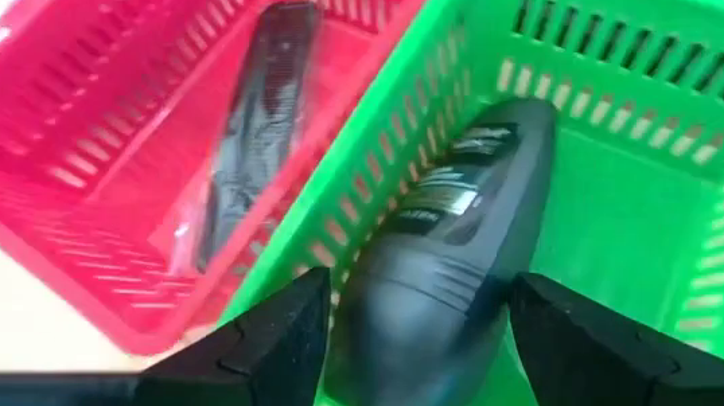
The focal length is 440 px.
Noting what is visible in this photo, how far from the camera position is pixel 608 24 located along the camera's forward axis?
0.402 feet

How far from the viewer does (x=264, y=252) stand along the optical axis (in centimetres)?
10.3

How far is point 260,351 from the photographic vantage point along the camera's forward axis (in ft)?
0.212

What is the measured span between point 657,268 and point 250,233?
126mm

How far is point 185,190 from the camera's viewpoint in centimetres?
17.4

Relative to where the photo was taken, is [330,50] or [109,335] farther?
[330,50]

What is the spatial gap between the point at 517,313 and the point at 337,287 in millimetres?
55

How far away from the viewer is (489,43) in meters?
0.148

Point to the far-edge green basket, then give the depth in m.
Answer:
(647, 155), 0.147 m

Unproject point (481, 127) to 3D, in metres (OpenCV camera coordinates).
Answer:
(0.035, -0.023, 0.129)

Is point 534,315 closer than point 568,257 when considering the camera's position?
Yes

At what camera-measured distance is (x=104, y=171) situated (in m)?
0.180

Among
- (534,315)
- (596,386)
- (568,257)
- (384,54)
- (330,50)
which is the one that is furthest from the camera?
(330,50)

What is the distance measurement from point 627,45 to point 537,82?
3.1 centimetres

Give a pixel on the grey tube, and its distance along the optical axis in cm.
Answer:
(446, 269), 10.0 cm

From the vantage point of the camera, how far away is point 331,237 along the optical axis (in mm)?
120

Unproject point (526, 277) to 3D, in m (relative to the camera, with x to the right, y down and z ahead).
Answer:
(0.037, 0.017, 0.097)

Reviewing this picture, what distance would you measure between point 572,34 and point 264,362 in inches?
5.00

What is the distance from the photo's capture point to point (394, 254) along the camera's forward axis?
105mm
